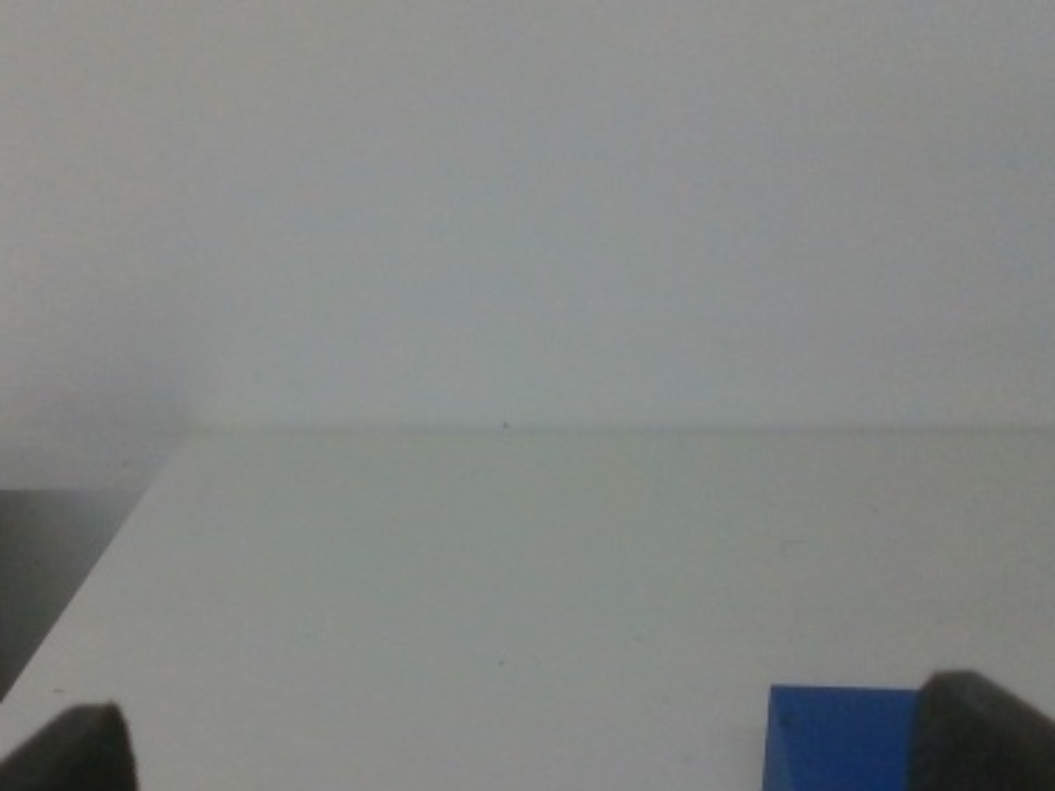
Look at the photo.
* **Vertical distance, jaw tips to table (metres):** 0.186
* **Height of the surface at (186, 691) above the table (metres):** 0.000
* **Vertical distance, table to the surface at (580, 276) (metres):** 0.086
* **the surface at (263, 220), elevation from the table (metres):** 0.116
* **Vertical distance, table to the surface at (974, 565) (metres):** 0.000
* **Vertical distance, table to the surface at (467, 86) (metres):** 0.178
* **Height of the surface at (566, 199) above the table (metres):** 0.124
